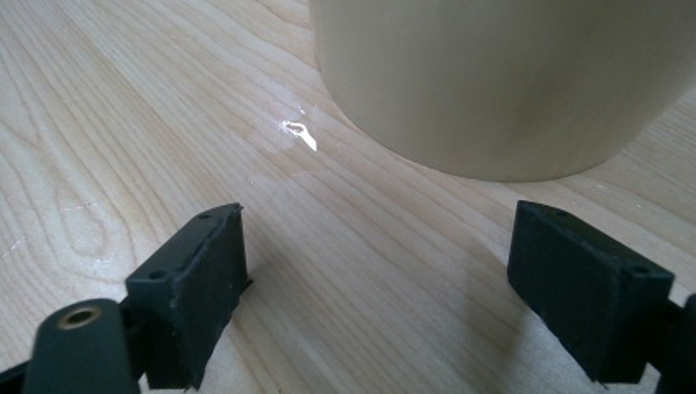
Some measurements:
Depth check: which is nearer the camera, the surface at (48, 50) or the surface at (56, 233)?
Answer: The surface at (56, 233).
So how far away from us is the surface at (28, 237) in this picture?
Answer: 4.3 inches.
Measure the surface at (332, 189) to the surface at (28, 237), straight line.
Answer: 3.7 inches.
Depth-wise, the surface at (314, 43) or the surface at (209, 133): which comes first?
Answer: The surface at (209, 133).
